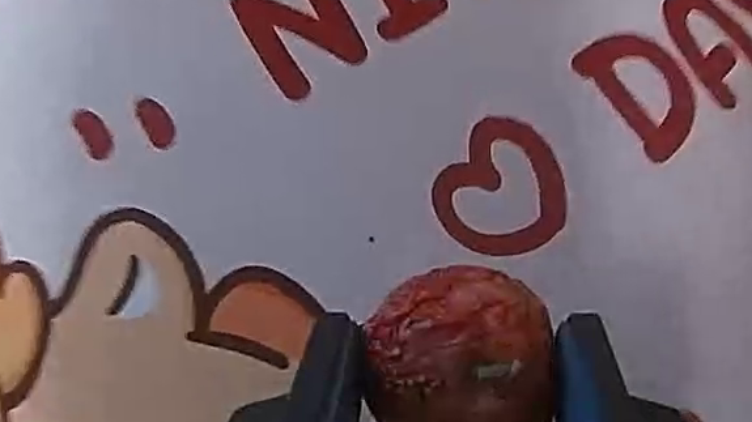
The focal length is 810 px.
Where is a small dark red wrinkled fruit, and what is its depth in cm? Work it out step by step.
Pixel: (459, 345)
Opposite edges: (370, 371), (550, 368)
Span in pixels = √((550 − 370)² + (371 − 368)²) = 180 px
Actual span ≈ 2.6 cm
Distance from the camera = focal length × actual span / span in pixels = 810 × 2.6 / 180 = 11.7 cm
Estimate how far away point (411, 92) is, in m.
0.18
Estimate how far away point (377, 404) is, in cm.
11.1
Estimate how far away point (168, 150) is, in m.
0.17
